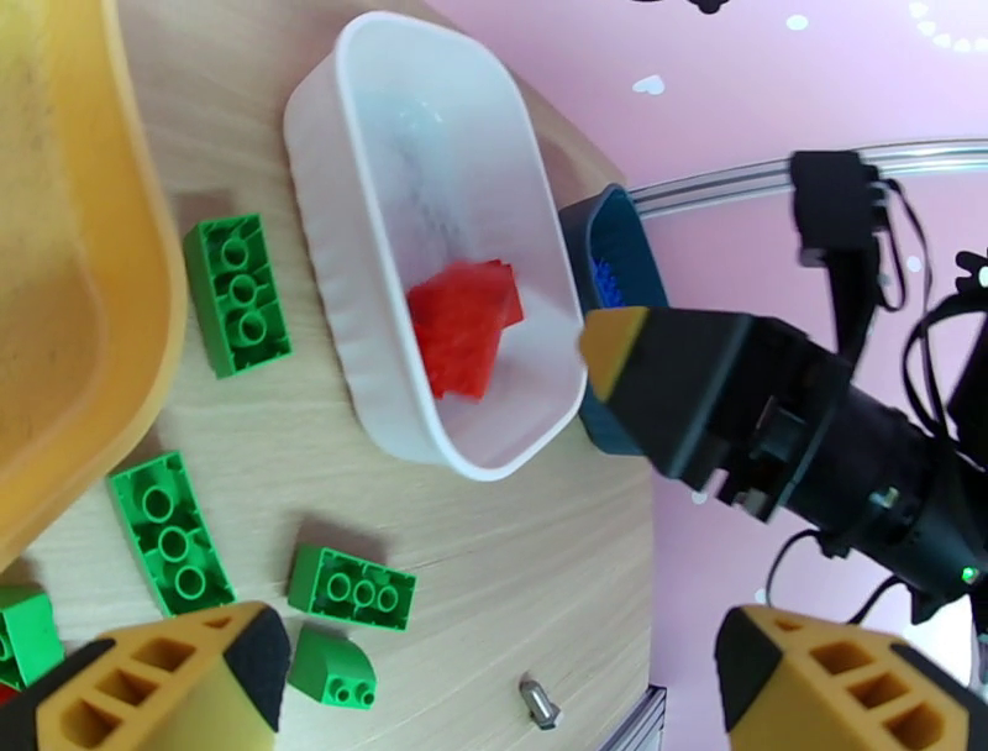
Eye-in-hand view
If you cut the picture in two and binned the half with the green lego at (231, 279), which half, right or left, did you bin?
(a) left (b) right
a
If only the left half of the picture were kept, would the three-stud green brick at (334, 584) be cropped out?
(a) yes (b) no
b
Taking image rows numbered from the top, is the row of the green lego at (231, 279) minus the row of the three-stud green brick at (334, 584) negative or positive?
(a) positive (b) negative
b
Starting a slow downward pan at the top of the picture, which would a viewer see before the other: the three-stud green brick at (334, 584) or the green lego at (231, 279)?
(a) the three-stud green brick (b) the green lego
b
